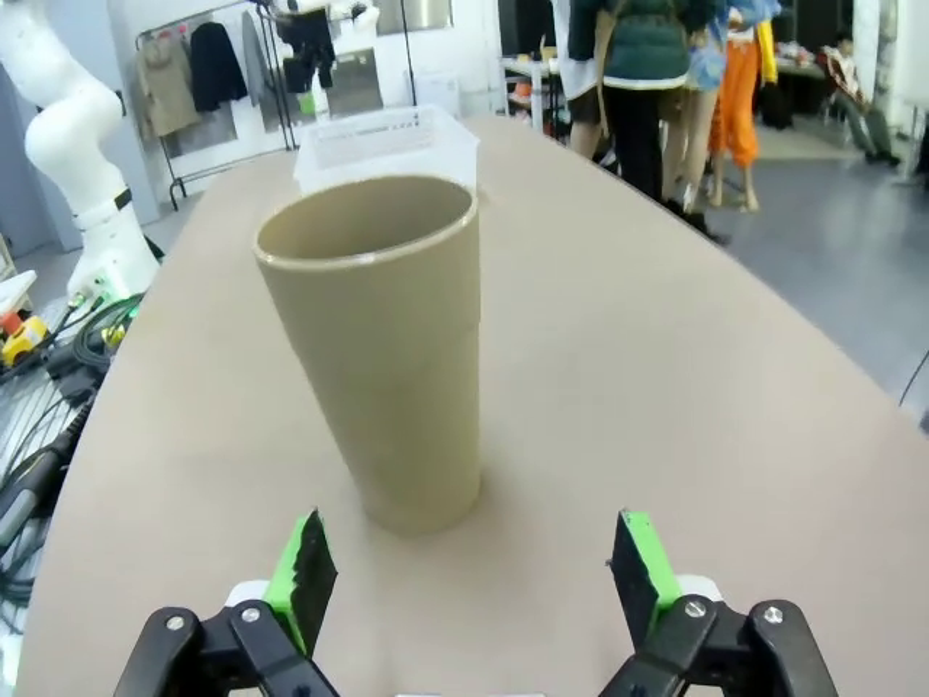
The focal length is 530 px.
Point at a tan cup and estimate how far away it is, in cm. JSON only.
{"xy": [369, 265], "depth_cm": 16.0}
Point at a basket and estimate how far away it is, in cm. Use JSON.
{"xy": [411, 138], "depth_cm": 75.1}
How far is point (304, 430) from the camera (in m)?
0.328
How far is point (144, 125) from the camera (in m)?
3.050
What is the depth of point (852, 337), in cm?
169.3
